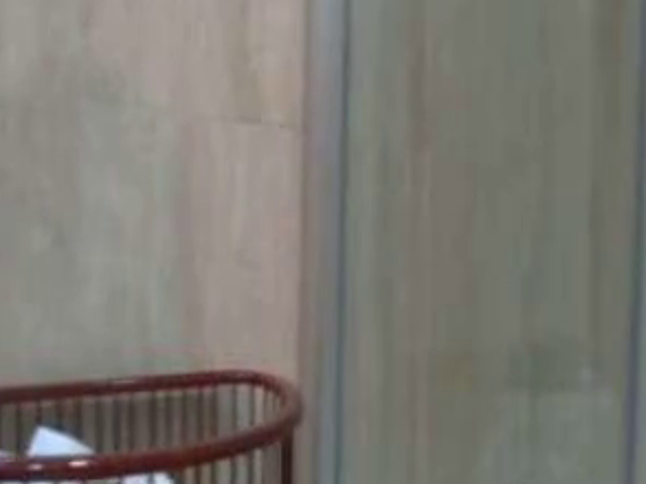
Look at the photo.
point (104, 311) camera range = 28 inches.
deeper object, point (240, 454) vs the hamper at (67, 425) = The hamper at (67, 425).
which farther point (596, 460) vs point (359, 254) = Point (359, 254).
